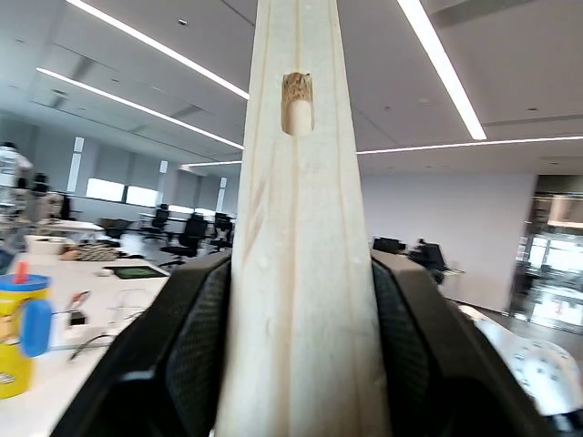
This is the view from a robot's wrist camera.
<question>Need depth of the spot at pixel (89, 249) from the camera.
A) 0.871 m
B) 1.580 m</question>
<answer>B</answer>
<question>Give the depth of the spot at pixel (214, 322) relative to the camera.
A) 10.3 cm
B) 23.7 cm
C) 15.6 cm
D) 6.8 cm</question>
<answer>D</answer>
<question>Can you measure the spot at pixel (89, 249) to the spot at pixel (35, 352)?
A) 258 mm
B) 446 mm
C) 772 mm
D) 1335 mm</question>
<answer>D</answer>
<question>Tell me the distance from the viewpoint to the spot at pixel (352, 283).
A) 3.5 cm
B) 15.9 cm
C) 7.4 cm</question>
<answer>C</answer>
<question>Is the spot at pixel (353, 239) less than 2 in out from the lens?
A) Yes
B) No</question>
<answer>B</answer>
